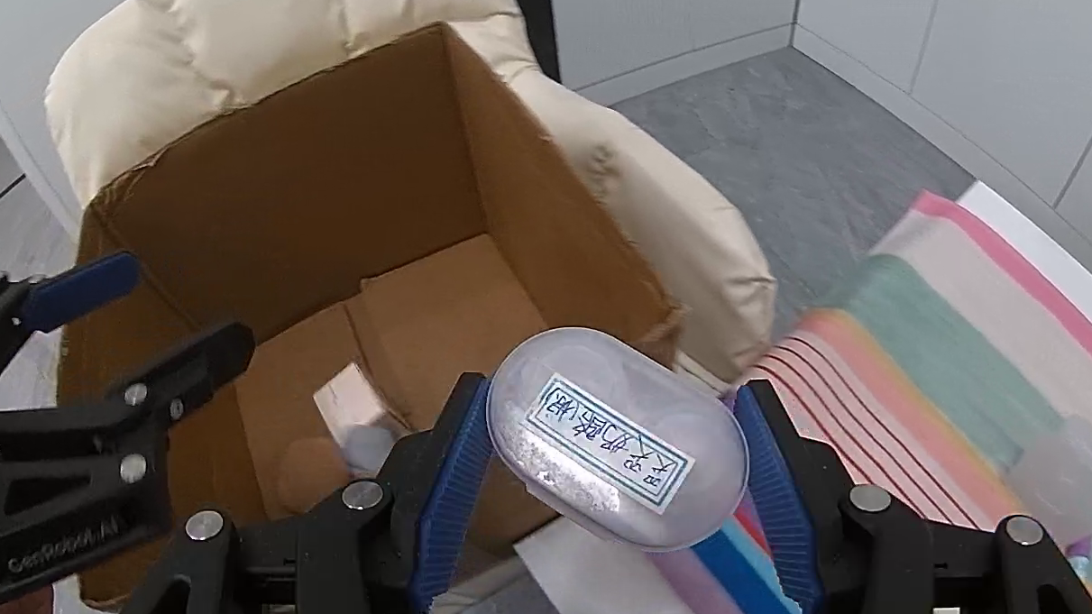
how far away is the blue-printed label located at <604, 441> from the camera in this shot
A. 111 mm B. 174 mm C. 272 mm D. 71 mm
A. 111 mm
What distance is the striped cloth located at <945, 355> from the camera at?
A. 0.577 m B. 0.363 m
B. 0.363 m
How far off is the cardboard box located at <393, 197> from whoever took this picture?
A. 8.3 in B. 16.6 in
B. 16.6 in
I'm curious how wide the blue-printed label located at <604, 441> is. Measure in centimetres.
1.3 cm
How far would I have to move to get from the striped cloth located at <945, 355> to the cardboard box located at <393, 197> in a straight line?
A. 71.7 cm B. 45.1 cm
B. 45.1 cm
